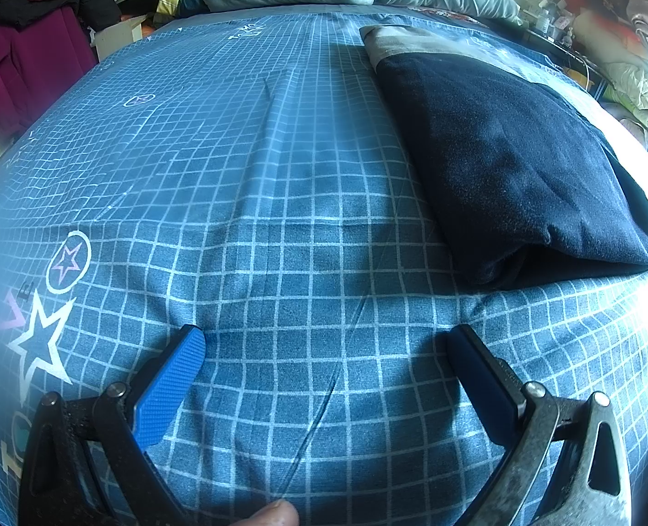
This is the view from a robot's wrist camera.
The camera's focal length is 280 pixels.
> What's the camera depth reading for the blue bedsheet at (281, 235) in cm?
Close to 11.8 cm.
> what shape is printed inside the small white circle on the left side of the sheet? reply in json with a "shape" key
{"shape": "star"}
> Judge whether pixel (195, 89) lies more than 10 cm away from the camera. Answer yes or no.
yes
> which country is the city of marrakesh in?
marrakesh is in morocco.
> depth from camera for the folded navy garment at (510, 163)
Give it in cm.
10.3 cm from the camera.
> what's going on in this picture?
a two-jawed gripper is held open over a bed with a blue checked sheet, and a folded dark navy cloth item lies on the right side.
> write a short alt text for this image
an open gripper above a bed with some folded fabric on it.
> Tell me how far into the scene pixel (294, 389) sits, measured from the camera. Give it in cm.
Close to 8.6 cm.
